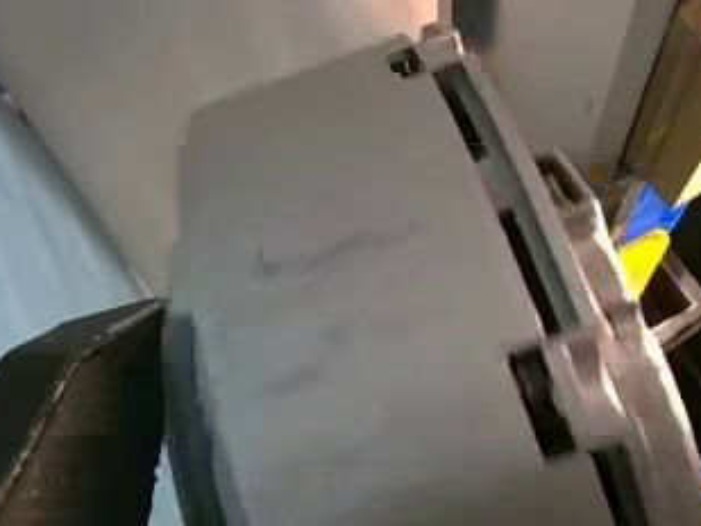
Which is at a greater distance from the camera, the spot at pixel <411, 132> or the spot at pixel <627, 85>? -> the spot at pixel <627, 85>
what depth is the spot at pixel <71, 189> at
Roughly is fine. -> 766 mm
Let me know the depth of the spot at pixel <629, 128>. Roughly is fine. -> 751 mm
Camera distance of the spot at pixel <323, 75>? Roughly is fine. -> 112 mm
